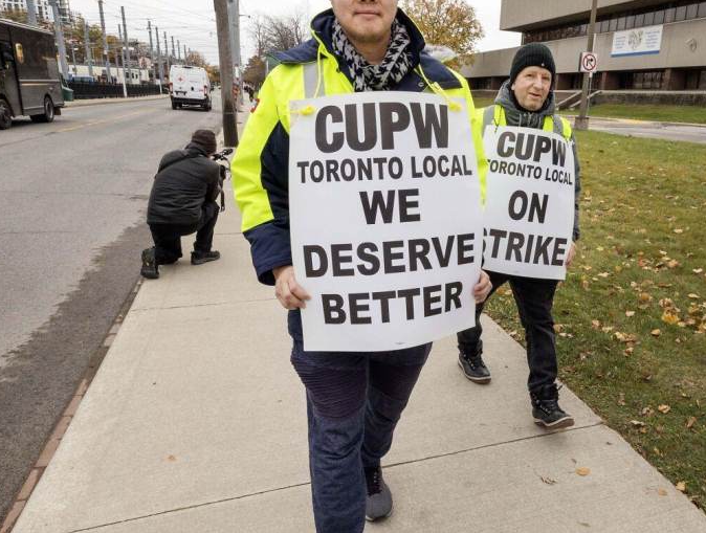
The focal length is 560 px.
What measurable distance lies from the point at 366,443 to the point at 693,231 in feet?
20.4

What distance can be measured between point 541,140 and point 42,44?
20.9 m

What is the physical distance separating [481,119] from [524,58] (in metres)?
1.14

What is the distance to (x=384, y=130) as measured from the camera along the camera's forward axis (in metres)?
1.70

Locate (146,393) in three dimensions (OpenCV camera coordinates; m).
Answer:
(-1.22, 0.74, 3.27)

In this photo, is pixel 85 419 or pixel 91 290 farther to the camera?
pixel 91 290

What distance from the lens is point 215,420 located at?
3.03 m

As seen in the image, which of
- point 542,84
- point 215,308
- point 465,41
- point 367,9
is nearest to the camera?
point 367,9

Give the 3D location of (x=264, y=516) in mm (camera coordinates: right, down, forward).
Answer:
(-376, 1059, 2364)

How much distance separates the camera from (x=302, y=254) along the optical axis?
66.1 inches

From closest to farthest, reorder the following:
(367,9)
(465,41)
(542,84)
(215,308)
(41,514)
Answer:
1. (367,9)
2. (41,514)
3. (542,84)
4. (215,308)
5. (465,41)

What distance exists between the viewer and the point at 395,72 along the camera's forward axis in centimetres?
178

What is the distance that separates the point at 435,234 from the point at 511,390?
2.00 m

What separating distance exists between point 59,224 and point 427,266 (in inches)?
258

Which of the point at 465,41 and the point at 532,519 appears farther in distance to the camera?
the point at 465,41

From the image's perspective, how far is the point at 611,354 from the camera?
391 centimetres

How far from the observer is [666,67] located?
4233cm

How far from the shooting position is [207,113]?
1226 inches

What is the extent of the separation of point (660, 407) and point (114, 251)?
208 inches

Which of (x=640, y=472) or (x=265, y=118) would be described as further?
(x=640, y=472)

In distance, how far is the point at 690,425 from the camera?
3097 mm

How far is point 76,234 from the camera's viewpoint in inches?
262

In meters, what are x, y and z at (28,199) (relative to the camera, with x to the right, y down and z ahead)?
(-4.81, -0.99, 8.22)
